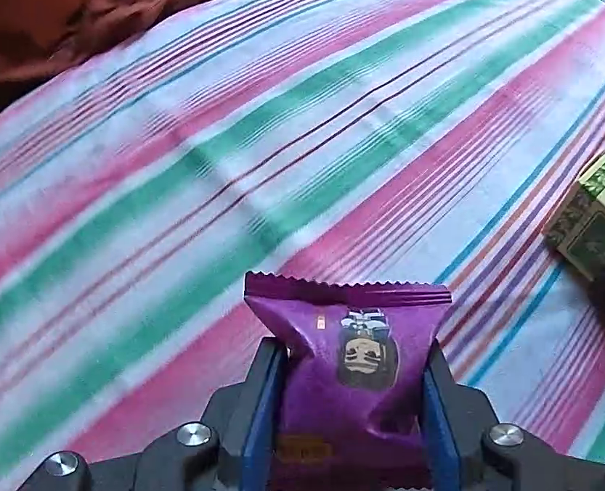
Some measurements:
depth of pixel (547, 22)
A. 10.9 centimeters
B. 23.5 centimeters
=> B.
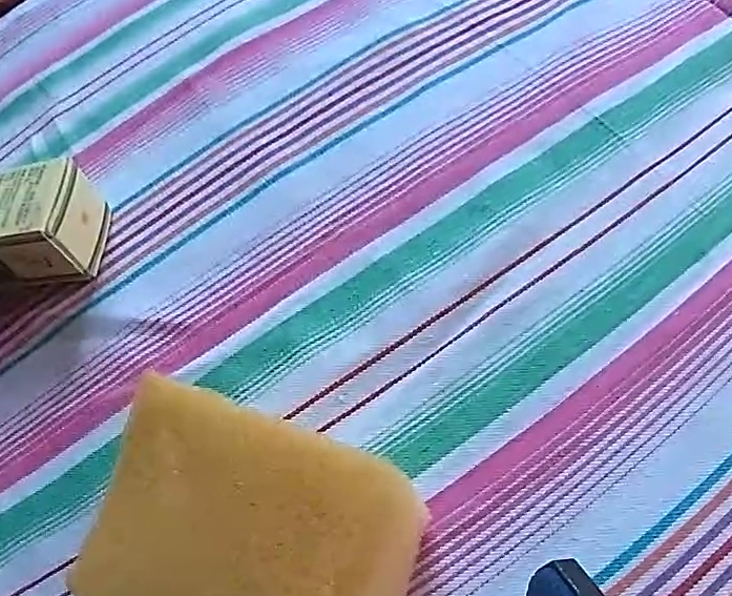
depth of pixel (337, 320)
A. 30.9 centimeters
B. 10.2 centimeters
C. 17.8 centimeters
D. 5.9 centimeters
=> C.
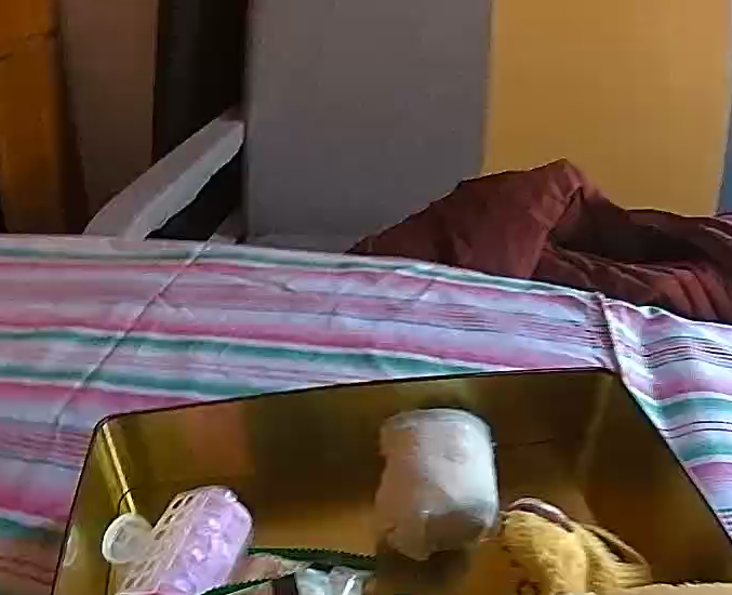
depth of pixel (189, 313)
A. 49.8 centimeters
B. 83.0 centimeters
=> A.
